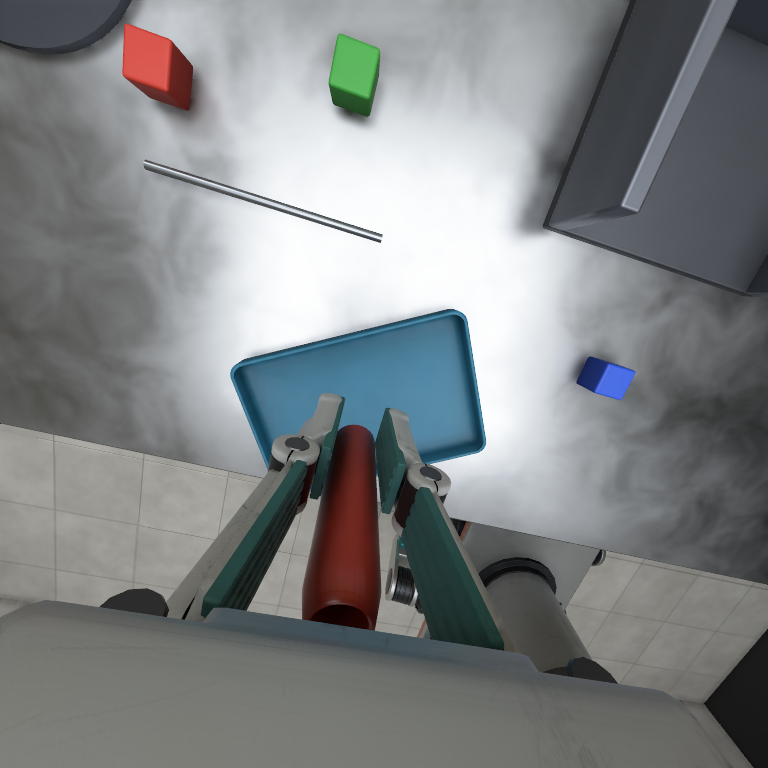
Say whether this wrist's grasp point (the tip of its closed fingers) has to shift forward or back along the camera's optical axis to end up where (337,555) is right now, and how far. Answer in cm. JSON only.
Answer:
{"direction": "back", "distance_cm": 7.0}

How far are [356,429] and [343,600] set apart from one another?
0.325 ft

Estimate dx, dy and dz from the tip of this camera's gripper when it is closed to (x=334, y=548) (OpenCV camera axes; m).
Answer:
(-0.003, 0.024, -0.067)

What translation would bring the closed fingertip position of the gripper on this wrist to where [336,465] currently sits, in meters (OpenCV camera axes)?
(-0.009, 0.010, -0.019)

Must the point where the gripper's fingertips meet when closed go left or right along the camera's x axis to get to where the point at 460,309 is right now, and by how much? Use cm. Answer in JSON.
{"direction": "right", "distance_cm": 7.2}

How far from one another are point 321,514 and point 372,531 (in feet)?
0.067

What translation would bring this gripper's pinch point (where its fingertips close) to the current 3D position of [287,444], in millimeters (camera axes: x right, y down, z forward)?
(-22, -5, -51)

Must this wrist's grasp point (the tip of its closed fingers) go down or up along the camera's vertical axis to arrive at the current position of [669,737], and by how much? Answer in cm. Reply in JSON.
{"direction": "down", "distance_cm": 2.1}

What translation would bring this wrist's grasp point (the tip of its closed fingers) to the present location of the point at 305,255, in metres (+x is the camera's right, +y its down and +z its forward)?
(-0.045, -0.120, 0.074)

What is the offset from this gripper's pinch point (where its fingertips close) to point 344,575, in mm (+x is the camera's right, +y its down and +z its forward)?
(1, 28, -75)

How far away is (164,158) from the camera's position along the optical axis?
0.221 metres

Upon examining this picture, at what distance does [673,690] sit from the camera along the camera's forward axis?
70.12 inches

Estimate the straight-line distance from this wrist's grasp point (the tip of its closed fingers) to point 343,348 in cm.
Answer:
10.9

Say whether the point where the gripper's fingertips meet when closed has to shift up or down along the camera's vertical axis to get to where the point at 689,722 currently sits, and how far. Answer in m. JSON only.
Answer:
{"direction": "down", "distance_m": 0.022}

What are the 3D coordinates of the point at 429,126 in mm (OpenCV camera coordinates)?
(30, -170, 222)

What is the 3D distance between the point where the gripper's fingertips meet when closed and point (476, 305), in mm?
151

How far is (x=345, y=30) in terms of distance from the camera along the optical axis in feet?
0.672

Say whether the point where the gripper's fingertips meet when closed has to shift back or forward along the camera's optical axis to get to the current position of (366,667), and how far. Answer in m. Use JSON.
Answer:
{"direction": "back", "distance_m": 0.127}

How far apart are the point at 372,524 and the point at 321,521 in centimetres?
1.8

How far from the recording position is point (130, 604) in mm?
47
